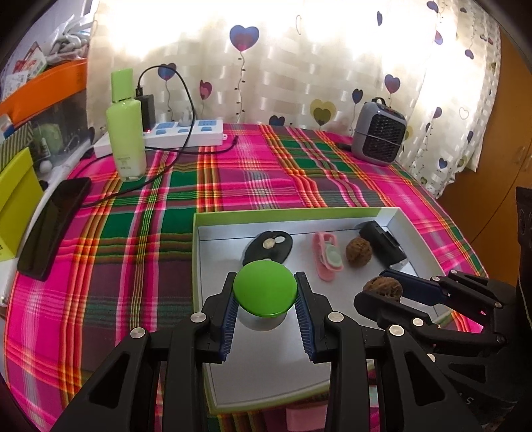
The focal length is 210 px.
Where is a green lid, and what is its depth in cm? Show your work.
Position in the image: (265, 287)
Endpoints: (233, 288), (296, 288)
Apparent size = 296 − 233 = 63 px
Real size ≈ 3.2 cm
Distance = focal length × real size ÷ apparent size = 210 × 3.2 ÷ 63 = 10.7 cm
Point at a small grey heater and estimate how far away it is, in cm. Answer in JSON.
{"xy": [381, 128], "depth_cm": 32.6}
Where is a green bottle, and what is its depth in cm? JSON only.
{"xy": [124, 117], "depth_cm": 17.2}
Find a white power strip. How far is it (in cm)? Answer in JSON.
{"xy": [207, 132], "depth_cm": 30.8}
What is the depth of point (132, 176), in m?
0.23
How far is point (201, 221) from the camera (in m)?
0.17
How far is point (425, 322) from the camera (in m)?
0.08
